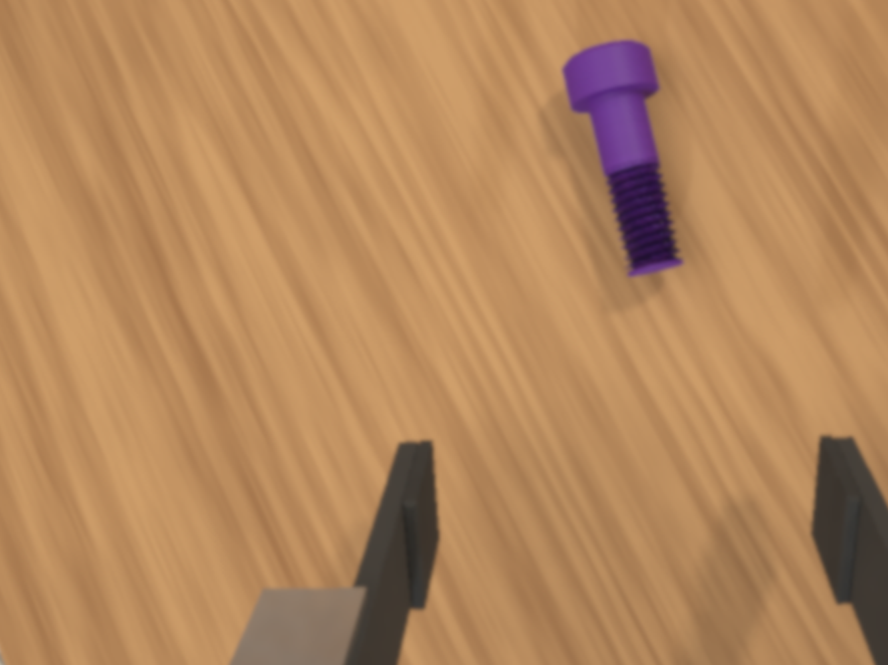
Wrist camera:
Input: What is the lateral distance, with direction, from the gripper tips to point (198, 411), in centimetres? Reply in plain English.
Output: To be in line with point (198, 411), the fingertips should slide 9.1 cm left.
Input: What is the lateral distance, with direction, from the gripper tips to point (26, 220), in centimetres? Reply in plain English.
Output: To be in line with point (26, 220), the fingertips should slide 13.5 cm left.
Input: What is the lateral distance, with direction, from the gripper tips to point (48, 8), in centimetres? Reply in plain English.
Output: To be in line with point (48, 8), the fingertips should slide 13.2 cm left.
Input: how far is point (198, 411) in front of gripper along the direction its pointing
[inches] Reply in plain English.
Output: Moving straight along its axis, the tool tip reaches the level of point (198, 411) after 1.6 in.
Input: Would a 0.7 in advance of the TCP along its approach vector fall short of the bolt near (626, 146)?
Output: yes
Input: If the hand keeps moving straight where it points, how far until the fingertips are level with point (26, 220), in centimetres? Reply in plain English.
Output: Along the gripper's pointing direction, point (26, 220) lies ahead of the fingertips by 6.5 cm.
